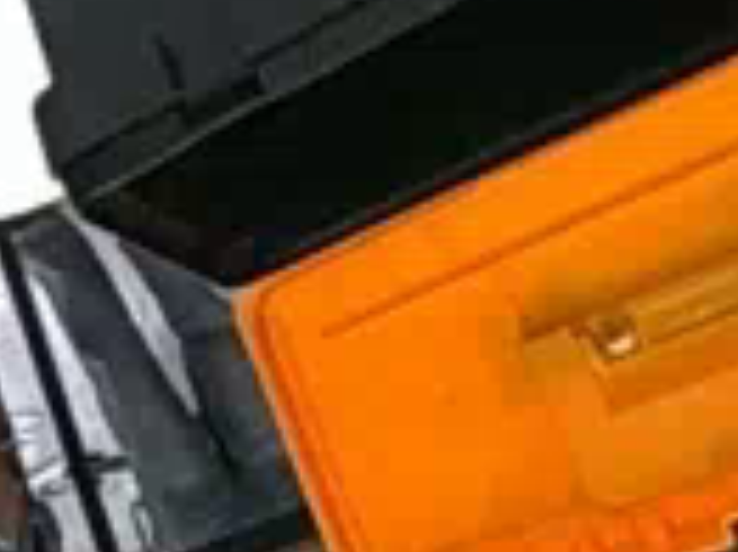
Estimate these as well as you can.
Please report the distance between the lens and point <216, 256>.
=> The depth of point <216, 256> is 0.533 meters.
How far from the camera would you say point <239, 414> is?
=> Point <239, 414> is at a depth of 2.407 meters.
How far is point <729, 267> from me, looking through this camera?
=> Relative to the camera, point <729, 267> sits at a depth of 0.568 meters.
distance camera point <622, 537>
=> The camera sees point <622, 537> at a depth of 0.542 meters.
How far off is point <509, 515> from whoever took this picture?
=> The distance between the lens and point <509, 515> is 0.568 meters.
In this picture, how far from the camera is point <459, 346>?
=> Point <459, 346> lies at roughly 0.587 meters from the camera.
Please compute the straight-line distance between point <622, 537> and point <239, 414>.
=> The straight-line distance between point <622, 537> and point <239, 414> is 1.906 meters.
